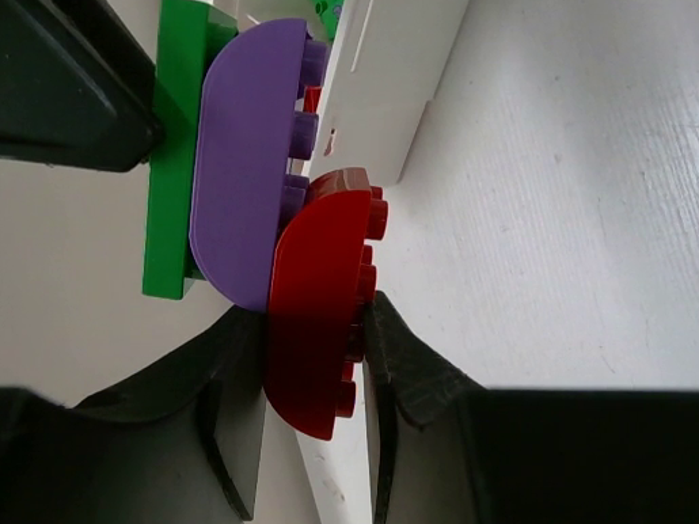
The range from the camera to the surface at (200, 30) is one hundred four millimetres.
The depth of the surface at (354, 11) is two hundred fifty-one millimetres.
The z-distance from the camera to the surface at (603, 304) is two hundred eighty-four millimetres.
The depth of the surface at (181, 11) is one hundred four millimetres.
